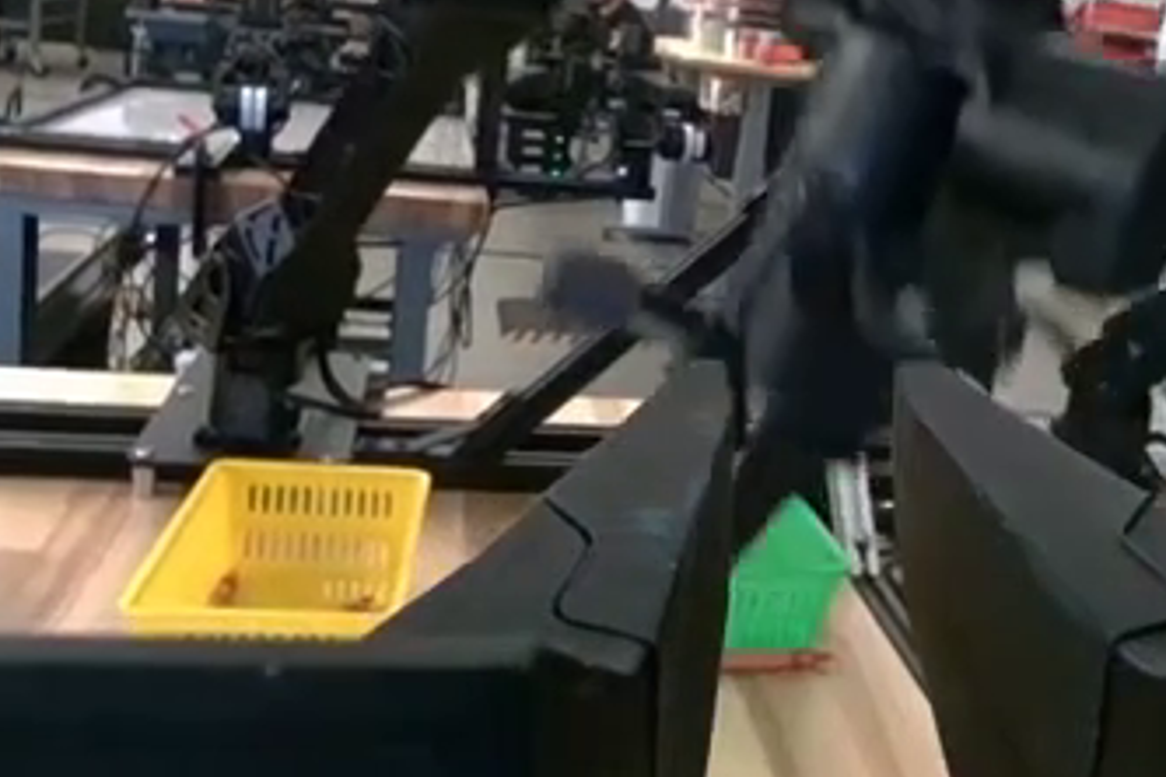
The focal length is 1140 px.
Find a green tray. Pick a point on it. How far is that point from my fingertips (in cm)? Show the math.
Where the fingertips would meet: pixel (823, 421), depth: about 11.0 cm
Green tray: pixel (793, 568), depth: about 56.7 cm
Forward = object depth - fingertip depth = 56.7 - 11.0 = 45.7 cm
Right of the fingertips: about 2.7 cm
Down from the fingertips: about 15.4 cm
Straight-line distance = sqrt(forward^2 + right^2 + down^2) = sqrt(45.7^2 + 2.7^2 + 15.4^2) = 48.3 cm
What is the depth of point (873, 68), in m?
0.369
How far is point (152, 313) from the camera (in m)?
2.485
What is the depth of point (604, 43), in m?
2.005
